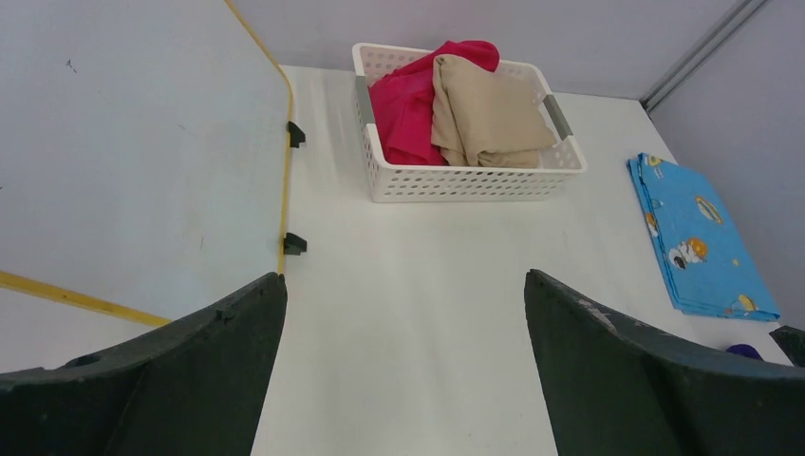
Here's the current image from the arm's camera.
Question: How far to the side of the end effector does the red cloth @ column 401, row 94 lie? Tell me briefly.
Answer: Should be 0.2 in left.

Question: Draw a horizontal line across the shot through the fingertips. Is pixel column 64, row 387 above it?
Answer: No.

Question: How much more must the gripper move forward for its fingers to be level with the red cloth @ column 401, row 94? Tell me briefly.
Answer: Estimated 15.0 in.

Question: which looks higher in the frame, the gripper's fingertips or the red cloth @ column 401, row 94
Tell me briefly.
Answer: The red cloth @ column 401, row 94 is higher in the frame.

